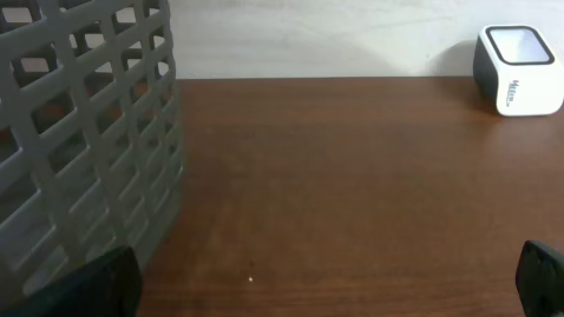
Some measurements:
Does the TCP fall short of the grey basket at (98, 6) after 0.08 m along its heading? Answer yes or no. yes
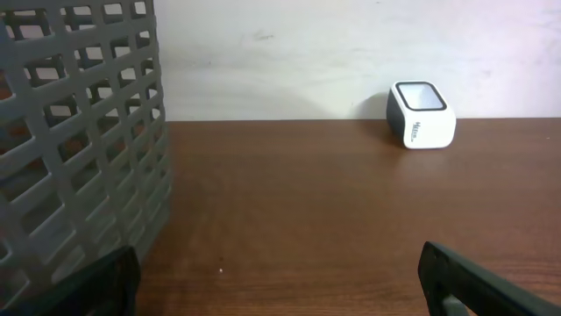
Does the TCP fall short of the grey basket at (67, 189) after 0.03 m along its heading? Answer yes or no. yes
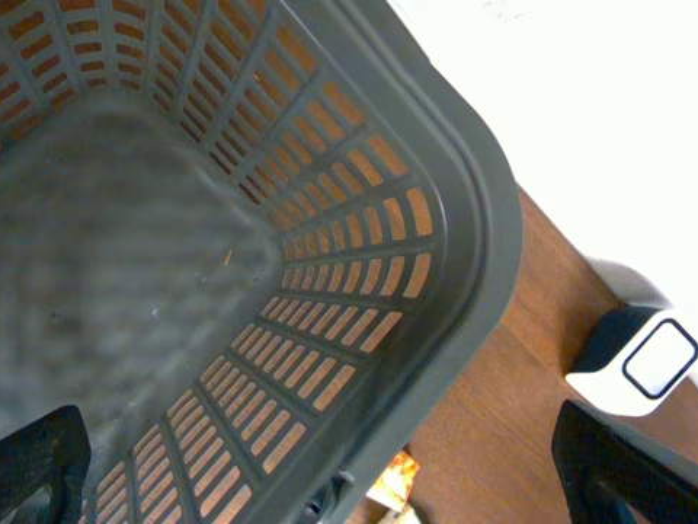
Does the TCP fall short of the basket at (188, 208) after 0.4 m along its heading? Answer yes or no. no
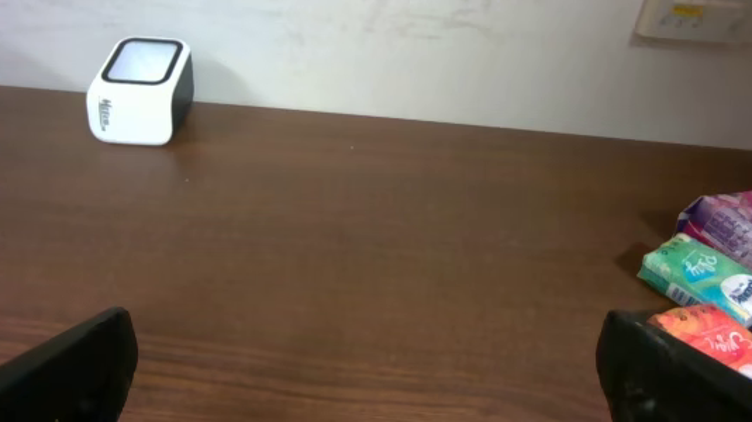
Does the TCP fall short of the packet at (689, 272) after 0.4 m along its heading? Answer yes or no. no
